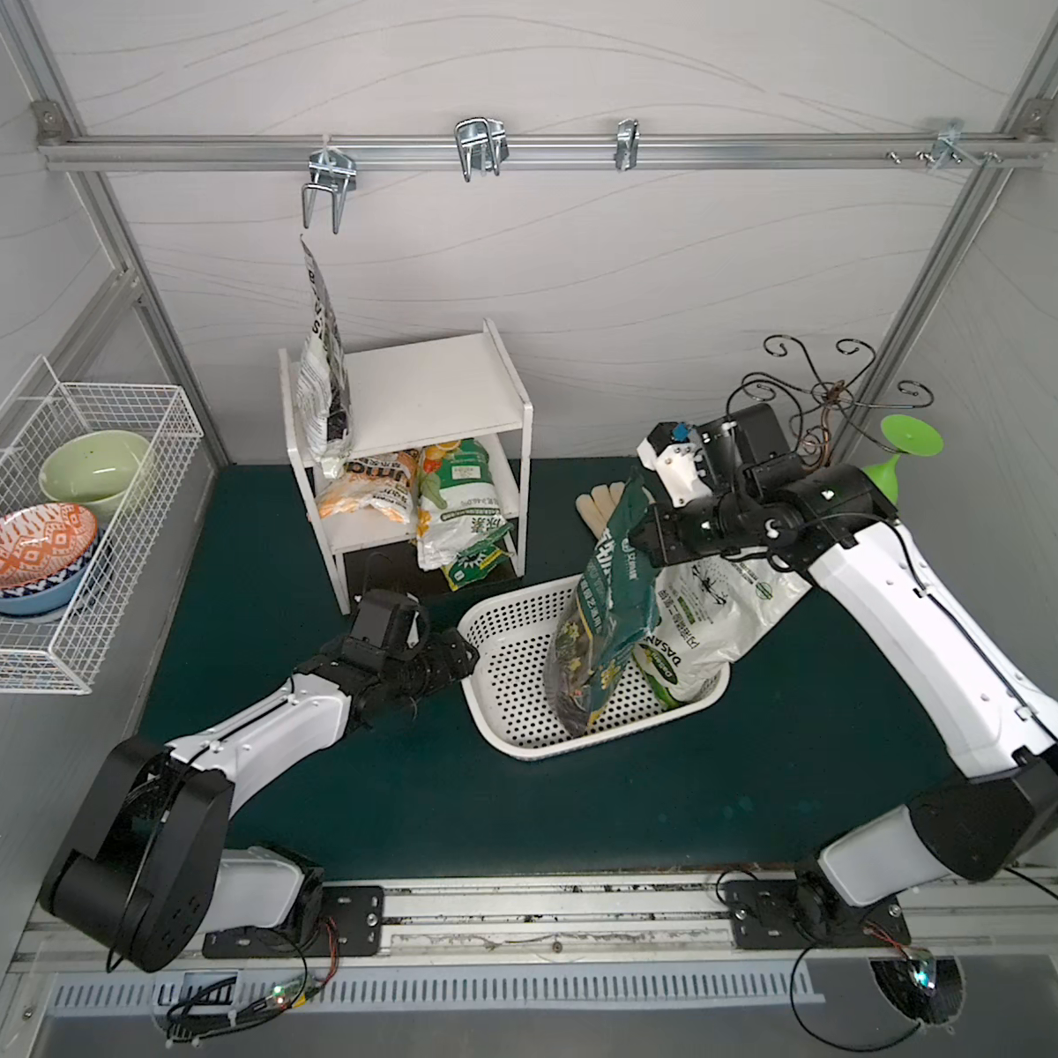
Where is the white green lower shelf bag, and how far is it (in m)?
(459, 507), 0.889 m
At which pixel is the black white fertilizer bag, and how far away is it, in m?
(324, 413), 0.688 m
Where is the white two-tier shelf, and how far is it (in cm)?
(439, 391), 88.8 cm
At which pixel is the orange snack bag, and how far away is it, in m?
(388, 485), 0.861 m
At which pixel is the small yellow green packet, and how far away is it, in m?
(465, 569), 1.025 m
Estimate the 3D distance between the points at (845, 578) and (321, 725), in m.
0.458
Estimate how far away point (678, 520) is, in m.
0.653
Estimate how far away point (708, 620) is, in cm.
84.4
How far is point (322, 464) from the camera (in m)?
0.741
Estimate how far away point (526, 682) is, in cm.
94.3
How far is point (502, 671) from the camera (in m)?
0.954
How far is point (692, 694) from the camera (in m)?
0.883
